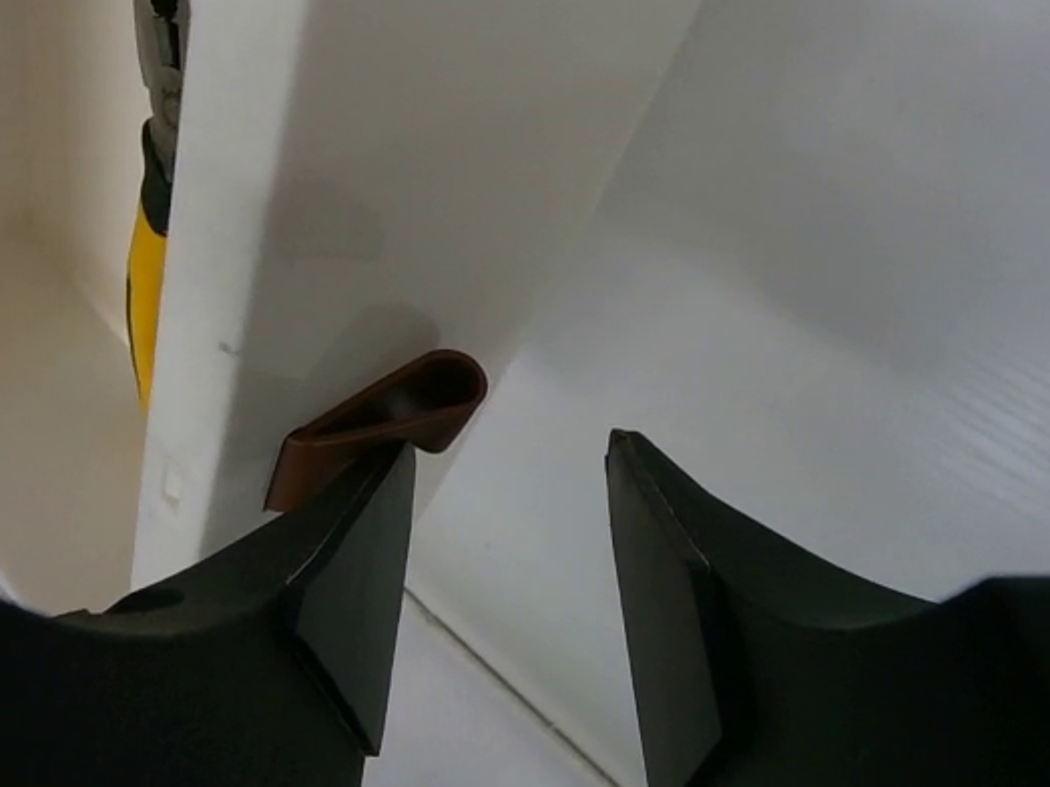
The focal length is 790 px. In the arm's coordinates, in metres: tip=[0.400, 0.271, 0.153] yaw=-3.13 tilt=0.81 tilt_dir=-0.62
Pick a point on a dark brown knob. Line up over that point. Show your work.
Dark brown knob: at (392, 422)
Where the gripper would land: (822, 245)
Offset right in the picture ~ -0.008 m
Offset up in the picture ~ 0.012 m (measured in the arm's xy plane; from this camera angle, the point appears below the landing spot)
Picture right, in the arm's axes = (cos(yaw), sin(yaw)) = (cos(-3.13), sin(-3.13)) = (-1.000, -0.012)
Picture up, in the arm's axes = (-sin(yaw), cos(yaw)) = (0.012, -1.000)
Move = offset right * picture right + offset up * picture up = -0.008 * (-1.000, -0.012) + 0.012 * (0.012, -1.000) = (0.008, -0.012) m
New position = tip + move = (0.400, 0.271) + (0.008, -0.012) = (0.408, 0.259) m
Distance to move = sqrt(0.008**2 + (-0.012)**2) = 0.014 m
Lined up to begin with (within 0.02 m)? 0.014 < 0.02, so yes
